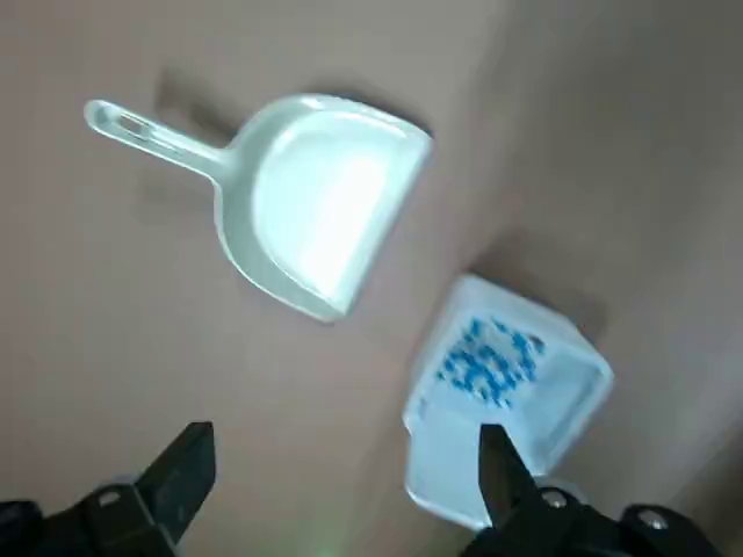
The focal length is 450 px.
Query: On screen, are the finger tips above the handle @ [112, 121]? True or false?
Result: false
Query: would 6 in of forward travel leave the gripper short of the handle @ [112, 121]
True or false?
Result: true
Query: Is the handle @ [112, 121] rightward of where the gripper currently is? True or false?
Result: false
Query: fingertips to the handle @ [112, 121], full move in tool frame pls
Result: 9.9 in to the left, 6.8 in up and 11.8 in forward
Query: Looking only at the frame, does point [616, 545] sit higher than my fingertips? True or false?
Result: false
